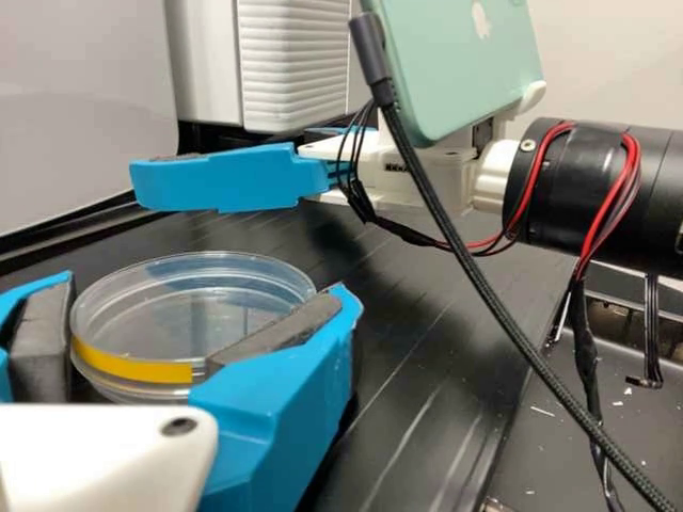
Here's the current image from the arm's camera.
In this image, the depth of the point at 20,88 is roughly 26.4 cm.
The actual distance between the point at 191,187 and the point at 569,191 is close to 16.5 cm.
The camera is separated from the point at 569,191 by 18.7 cm.
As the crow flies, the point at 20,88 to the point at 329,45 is 24.5 cm.
